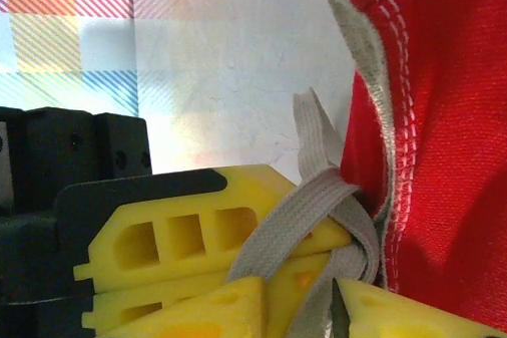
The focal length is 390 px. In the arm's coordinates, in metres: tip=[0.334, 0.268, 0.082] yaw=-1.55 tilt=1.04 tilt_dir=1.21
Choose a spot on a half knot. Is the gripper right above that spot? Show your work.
Half knot: at (353, 247)
Where the gripper would land: (299, 298)
Error right in the image ≈ -0.001 m
Error up in the image ≈ 0.008 m
Image right, in the arm's axes = (cos(yaw), sin(yaw)) = (cos(-1.55), sin(-1.55)) = (0.021, -1.000)
Image up, in the arm's axes = (-sin(yaw), cos(yaw)) = (1.000, 0.021)
Move = error right × image right + error up × image up = -0.001 × (0.021, -1.000) + 0.008 × (1.000, 0.021) = (0.008, 0.001) m
Target = tip + move = (0.334, 0.268) + (0.008, 0.001) = (0.342, 0.269) m
Length of the move = √(0.008² + 0.001²) = 0.008 m
Lined up (within 0.02 m)? 0.008 < 0.02, so yes
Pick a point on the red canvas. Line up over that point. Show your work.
Red canvas: at (478, 128)
Where the gripper would land: (299, 298)
Error right in the image ≈ 0.030 m
Error up in the image ≈ 0.040 m
Image right, in the arm's axes = (cos(yaw), sin(yaw)) = (cos(-1.55), sin(-1.55)) = (0.021, -1.000)
Image up, in the arm's axes = (-sin(yaw), cos(yaw)) = (1.000, 0.021)
Move = error right × image right + error up × image up = 0.030 × (0.021, -1.000) + 0.040 × (1.000, 0.021) = (0.041, -0.029) m
Target = tip + move = (0.334, 0.268) + (0.041, -0.029) = (0.375, 0.239) m
Length of the move = √(0.041² + (-0.029)²) = 0.050 m
Lined up already (within 0.02 m)? 0.050 ≥ 0.02, so no
